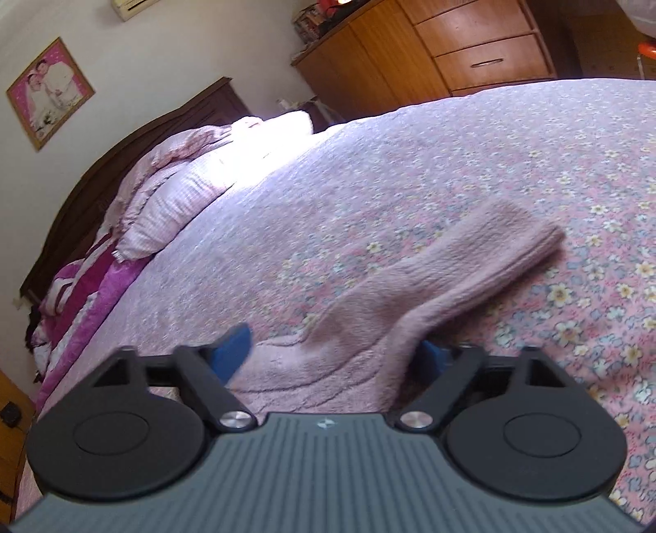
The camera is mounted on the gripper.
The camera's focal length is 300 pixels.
If you measured from the camera, how much farther would the folded purple quilt @ <121, 281> be than the floral bedspread @ <554, 156>?
A) 80.7 cm
B) 143.6 cm
A
If you measured from the camera, how much farther would pixel <435, 83> be than the wooden dresser @ <451, 53>?
A) 20.8 cm
B) 97.1 cm
C) 58.1 cm
D) 34.8 cm
A
If you measured from the camera, how much farther would pixel <407, 104> be than pixel <502, 290>?
A) 139.5 cm
B) 63.5 cm
C) 28.9 cm
D) 13.2 cm
A
If you measured from the camera, how much farther would pixel <460, 31> be than pixel <357, 178>?
A) 56.7 cm
B) 121.3 cm
C) 259.2 cm
D) 553.9 cm
A
If you measured from the camera, how much farther would pixel <369, 42> be than pixel <167, 302>?
A) 157.0 cm
B) 28.4 cm
C) 50.2 cm
D) 88.8 cm
D
